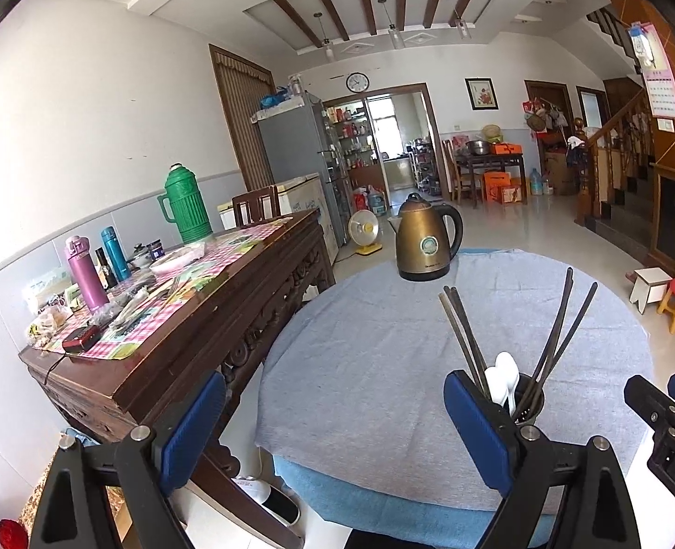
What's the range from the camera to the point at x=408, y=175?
15.7 ft.
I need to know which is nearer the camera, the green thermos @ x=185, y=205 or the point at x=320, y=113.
The green thermos @ x=185, y=205.
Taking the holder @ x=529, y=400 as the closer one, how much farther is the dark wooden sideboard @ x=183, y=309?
0.6 ft.
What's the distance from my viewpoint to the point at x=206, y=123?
6.6 ft.
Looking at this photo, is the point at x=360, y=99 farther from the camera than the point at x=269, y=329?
Yes.
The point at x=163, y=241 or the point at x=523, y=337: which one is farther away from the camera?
The point at x=163, y=241.
